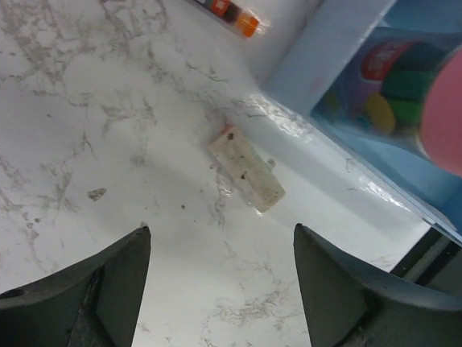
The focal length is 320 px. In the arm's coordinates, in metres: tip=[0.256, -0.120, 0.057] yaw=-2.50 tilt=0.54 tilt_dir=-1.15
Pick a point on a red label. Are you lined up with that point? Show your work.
Red label: at (379, 59)
Going straight down, the gripper lands at: (211, 196)
Error right in the image ≈ 0.059 m
Error up in the image ≈ 0.074 m
Image right, in the arm's axes = (cos(yaw), sin(yaw)) = (cos(-2.50), sin(-2.50)) = (-0.801, -0.598)
Image up, in the arm's axes = (-sin(yaw), cos(yaw)) = (0.598, -0.801)
Move = error right × image right + error up × image up = 0.059 × (-0.801, -0.598) + 0.074 × (0.598, -0.801) = (-0.003, -0.095) m
Target = tip + move = (0.256, -0.120) + (-0.003, -0.095) = (0.253, -0.215) m
Length of the move = √((-0.003)² + (-0.095)²) = 0.095 m
Lined up (within 0.02 m)? 0.095 ≥ 0.02, so no
